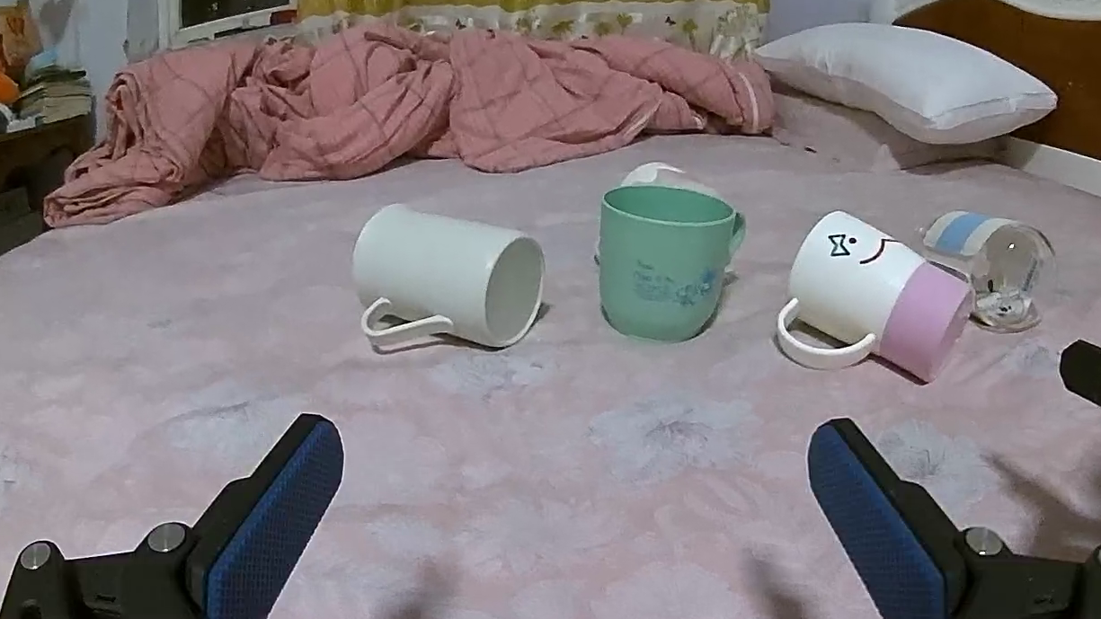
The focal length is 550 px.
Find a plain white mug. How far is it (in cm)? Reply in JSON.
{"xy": [472, 280], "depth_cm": 32.3}
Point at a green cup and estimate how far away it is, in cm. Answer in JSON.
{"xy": [666, 240], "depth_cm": 33.3}
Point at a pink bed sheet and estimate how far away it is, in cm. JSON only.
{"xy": [576, 593], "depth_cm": 16.1}
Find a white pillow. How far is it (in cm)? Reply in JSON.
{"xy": [941, 90], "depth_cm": 74.4}
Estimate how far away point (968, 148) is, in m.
0.879
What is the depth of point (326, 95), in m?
0.957
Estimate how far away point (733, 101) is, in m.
1.163
